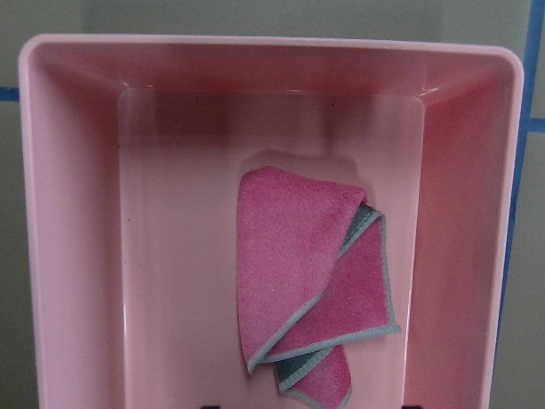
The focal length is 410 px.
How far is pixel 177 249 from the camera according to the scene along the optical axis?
1.023ft

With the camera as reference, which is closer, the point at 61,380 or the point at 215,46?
the point at 215,46

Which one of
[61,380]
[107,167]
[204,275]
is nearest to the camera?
[61,380]

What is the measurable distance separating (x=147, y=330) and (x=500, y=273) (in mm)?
249

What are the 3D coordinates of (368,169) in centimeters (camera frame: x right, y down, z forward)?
(7.1, -2.6, 30.4)

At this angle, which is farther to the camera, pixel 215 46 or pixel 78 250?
pixel 78 250

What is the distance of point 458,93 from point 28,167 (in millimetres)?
244

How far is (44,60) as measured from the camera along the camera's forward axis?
0.676ft

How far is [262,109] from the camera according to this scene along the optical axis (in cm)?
29.8

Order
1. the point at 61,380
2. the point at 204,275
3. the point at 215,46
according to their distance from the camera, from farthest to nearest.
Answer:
the point at 204,275 > the point at 61,380 > the point at 215,46

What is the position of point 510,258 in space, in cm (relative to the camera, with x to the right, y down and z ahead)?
(18.3, 4.1, 31.6)

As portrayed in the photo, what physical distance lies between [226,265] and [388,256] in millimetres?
125

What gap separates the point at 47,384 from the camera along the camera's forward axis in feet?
0.725

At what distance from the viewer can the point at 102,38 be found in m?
0.202

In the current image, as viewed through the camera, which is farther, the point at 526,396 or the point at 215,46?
the point at 526,396

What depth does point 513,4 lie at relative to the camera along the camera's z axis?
0.953 feet

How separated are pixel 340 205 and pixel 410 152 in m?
0.077

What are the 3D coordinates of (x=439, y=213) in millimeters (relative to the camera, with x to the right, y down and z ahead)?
(113, 6, 277)

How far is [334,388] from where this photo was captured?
0.315m

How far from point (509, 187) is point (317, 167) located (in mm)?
131

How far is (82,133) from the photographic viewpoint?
0.831 ft

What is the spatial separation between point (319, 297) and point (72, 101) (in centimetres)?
19.8

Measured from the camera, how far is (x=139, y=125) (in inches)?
11.75
